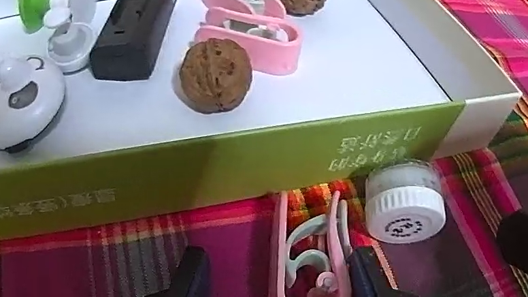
The real width of the small white cap at (404,215) is roughly 2.6 centimetres.
